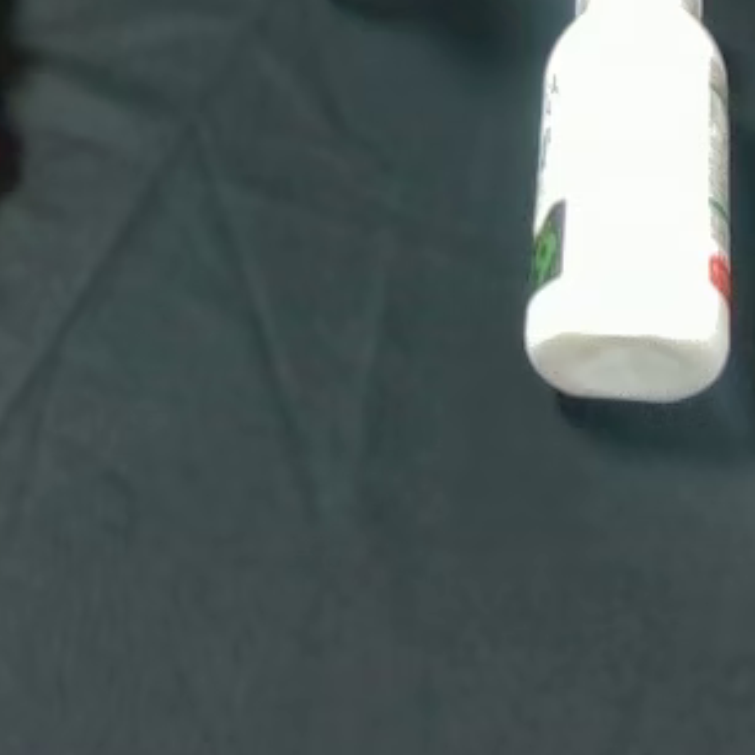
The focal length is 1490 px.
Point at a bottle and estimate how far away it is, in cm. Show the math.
Position in the image: (630, 274)
Edges: (538, 158), (727, 173)
Span in the image = √((727 - 538)² + (173 - 158)²) = 190 px
Actual span ≈ 5.6 cm
Depth = focal length × actual span / span in the image = 1490 × 5.6 / 190 = 43.9 cm
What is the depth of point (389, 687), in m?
0.392
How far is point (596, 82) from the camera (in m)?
0.450
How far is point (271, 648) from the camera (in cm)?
39.8
